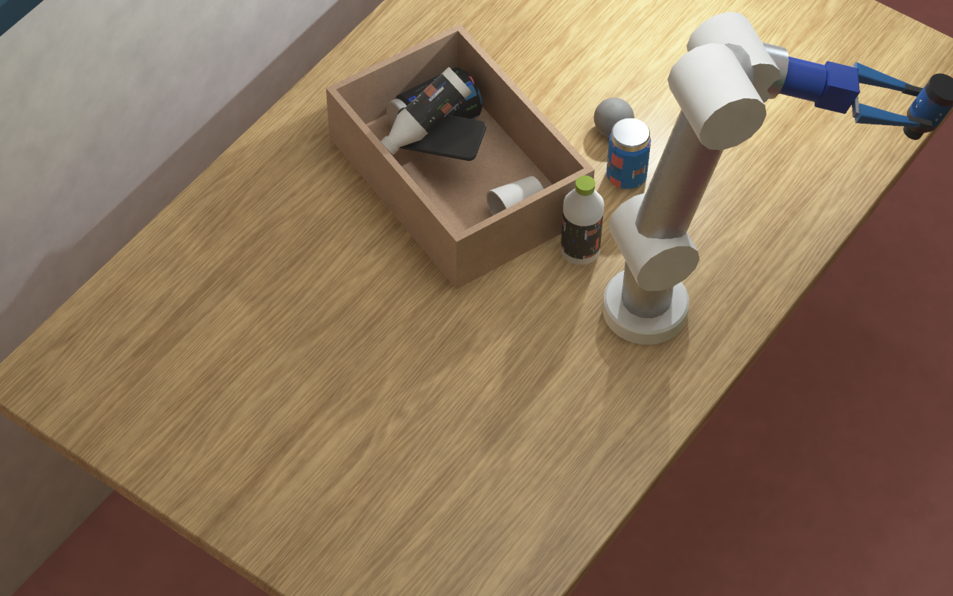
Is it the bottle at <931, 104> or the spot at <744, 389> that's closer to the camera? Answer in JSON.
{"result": "bottle at <931, 104>"}
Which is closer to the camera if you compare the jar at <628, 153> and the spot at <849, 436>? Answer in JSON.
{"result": "jar at <628, 153>"}
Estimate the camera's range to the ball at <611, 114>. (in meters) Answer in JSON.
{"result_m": 3.44}
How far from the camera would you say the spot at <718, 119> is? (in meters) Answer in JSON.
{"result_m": 2.86}
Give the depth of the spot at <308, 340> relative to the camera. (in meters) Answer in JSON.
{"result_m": 3.24}
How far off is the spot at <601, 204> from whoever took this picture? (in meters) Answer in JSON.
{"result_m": 3.25}
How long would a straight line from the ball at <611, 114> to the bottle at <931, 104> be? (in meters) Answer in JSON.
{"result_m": 0.57}
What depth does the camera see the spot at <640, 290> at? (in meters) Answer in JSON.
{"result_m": 3.17}
